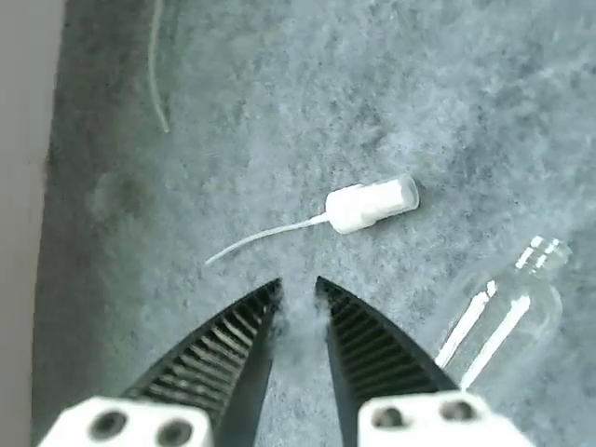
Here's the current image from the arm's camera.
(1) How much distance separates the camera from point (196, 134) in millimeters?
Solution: 289
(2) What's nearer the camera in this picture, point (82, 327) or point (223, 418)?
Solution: point (223, 418)
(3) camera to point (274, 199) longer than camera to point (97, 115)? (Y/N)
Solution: N
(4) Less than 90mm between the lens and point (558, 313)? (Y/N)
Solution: N
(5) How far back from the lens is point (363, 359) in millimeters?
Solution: 95
